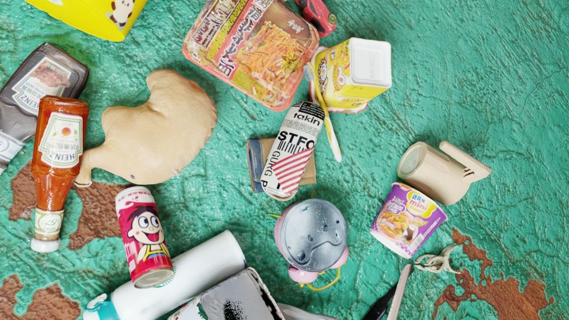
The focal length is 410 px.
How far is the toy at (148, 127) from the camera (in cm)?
58.8
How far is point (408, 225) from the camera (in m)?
0.67
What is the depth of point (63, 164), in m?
0.51
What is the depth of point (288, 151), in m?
0.62
